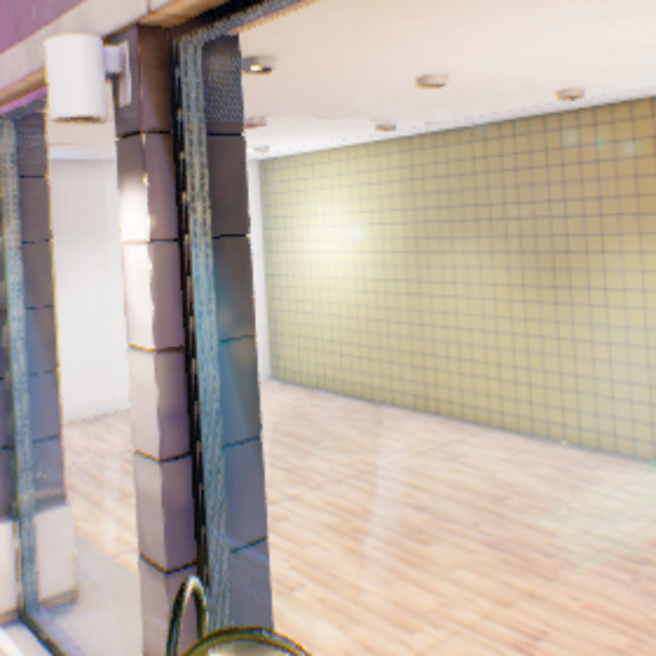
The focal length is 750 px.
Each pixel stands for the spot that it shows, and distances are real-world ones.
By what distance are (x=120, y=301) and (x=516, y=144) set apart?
702 centimetres

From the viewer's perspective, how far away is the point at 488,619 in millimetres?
6504

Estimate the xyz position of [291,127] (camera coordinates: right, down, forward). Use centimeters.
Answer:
(-51, -272, 977)

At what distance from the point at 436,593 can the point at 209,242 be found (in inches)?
164

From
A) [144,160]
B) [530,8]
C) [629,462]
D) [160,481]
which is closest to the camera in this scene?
[144,160]

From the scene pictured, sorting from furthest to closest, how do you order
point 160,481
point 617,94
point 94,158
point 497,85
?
point 94,158
point 617,94
point 497,85
point 160,481

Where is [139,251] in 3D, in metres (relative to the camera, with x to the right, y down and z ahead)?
(-1.01, -0.41, 3.84)

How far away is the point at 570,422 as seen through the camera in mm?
10772

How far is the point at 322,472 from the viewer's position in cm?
988

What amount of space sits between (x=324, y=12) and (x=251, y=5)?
1.17m

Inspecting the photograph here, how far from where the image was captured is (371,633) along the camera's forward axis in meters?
6.28

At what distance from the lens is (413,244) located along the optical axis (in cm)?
1216

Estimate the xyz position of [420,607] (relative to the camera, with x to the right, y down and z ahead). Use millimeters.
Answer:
(673, 2178, 6661)

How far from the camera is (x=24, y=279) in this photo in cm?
614

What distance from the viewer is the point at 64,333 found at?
12308 mm

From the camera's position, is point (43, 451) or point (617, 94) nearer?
point (43, 451)

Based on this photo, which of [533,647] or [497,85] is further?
[497,85]

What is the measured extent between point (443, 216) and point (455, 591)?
616cm

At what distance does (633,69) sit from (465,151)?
13.4 feet

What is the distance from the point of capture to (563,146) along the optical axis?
1010 centimetres

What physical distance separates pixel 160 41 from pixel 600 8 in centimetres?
282

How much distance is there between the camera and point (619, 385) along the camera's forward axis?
33.4 feet

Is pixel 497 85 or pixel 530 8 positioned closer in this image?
pixel 530 8
